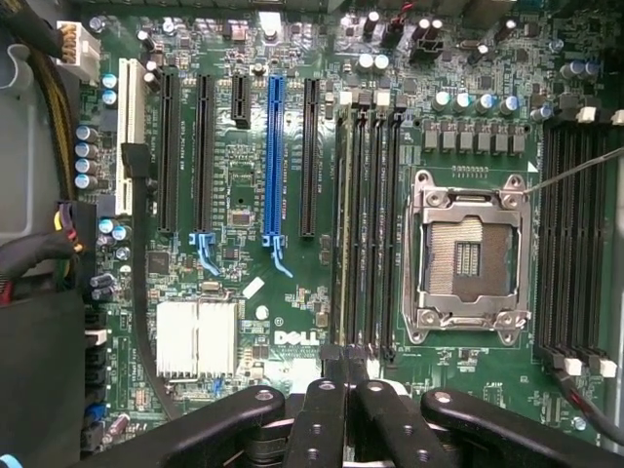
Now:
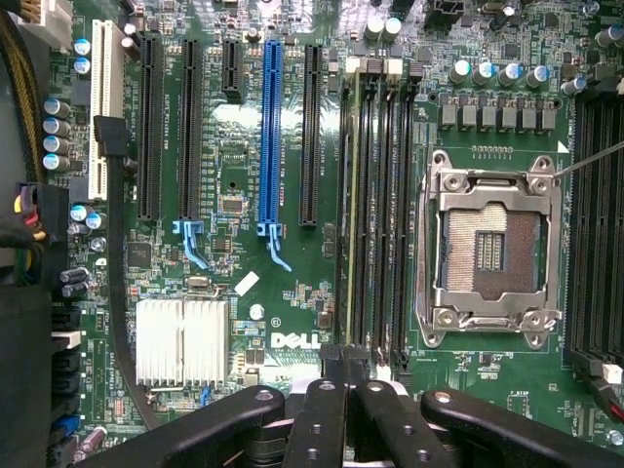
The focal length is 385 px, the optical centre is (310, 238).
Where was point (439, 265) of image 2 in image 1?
[422, 271]
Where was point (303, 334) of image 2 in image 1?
[303, 332]
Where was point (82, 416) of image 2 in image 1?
[108, 405]
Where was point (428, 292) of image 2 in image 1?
[413, 295]
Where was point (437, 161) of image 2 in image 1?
[421, 179]
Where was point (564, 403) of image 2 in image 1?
[533, 393]
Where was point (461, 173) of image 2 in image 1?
[442, 190]
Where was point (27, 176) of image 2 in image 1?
[61, 194]
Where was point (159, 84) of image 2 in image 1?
[176, 112]
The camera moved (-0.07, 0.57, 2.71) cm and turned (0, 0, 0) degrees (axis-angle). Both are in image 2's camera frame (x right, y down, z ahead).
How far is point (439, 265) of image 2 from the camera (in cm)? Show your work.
Match in image 1: (422, 271)
Lens distortion: small
With the camera's turn undone = (422, 271) rotated by (0, 0, 0) degrees = (422, 271)
Disparity in x = 422 - 439 = -17 px
Pixels from centre = 422 - 310 = 112 px
Depth = (focal length * move right - pixels from centre * move ahead) / disparity = (385 * (-0.07) - 112 * 2.71) / (-17) = (-26.95 - 303.52) / (-17) = -330.47 / (-17) = 19.4 cm
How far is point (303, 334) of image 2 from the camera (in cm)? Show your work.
Match in image 1: (303, 332)
Lens distortion: small
With the camera's turn undone = (303, 332) rotated by (0, 0, 0) degrees = (303, 332)
Disparity in y = 332 - 334 = -2 px, too small to triangulate
Estimated depth: about 20.0 cm
